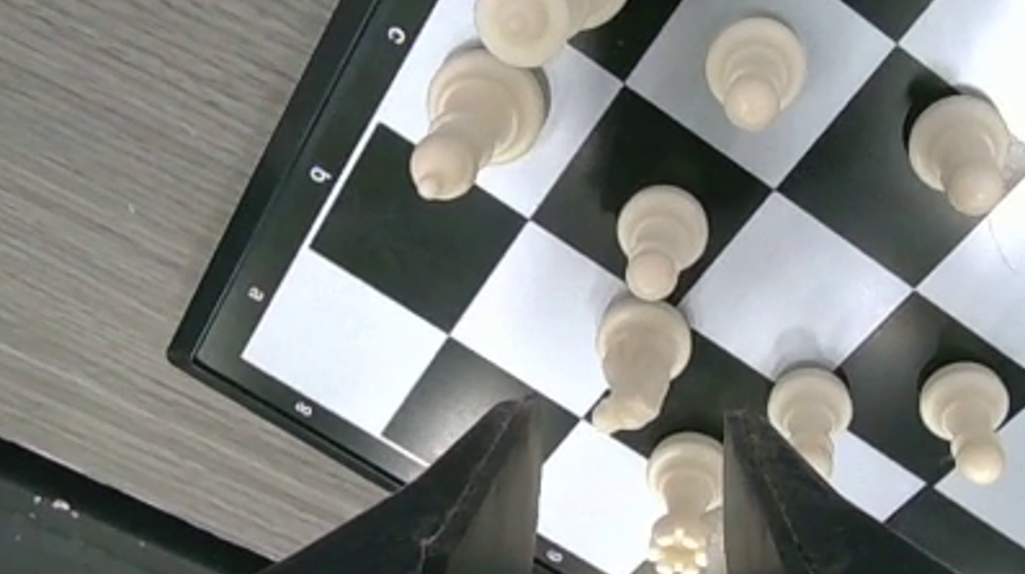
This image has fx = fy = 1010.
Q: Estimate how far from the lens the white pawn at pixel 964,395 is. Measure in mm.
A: Roughly 182 mm
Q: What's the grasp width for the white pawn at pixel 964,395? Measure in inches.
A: Roughly 0.5 in
